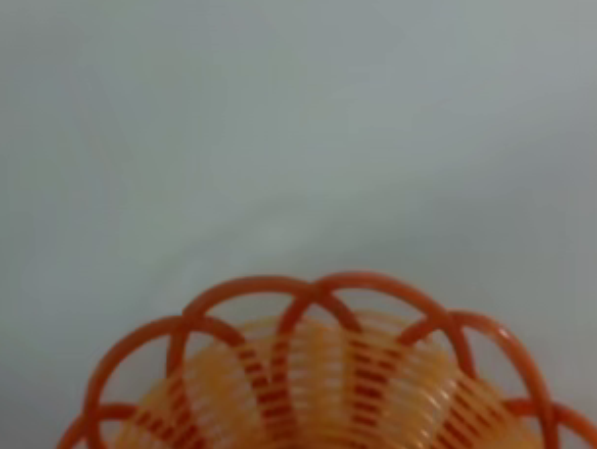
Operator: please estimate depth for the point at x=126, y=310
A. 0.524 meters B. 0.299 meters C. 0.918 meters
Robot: B. 0.299 meters
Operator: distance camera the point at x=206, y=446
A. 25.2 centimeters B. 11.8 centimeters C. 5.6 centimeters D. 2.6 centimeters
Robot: A. 25.2 centimeters
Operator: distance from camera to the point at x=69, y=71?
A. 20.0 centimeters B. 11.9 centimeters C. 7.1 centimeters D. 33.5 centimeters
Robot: D. 33.5 centimeters
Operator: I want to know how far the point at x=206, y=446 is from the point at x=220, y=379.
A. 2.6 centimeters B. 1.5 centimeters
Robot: B. 1.5 centimeters
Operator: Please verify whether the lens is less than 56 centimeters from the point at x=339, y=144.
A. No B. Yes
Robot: B. Yes
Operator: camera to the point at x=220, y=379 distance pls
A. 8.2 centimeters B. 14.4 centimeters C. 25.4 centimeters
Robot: C. 25.4 centimeters
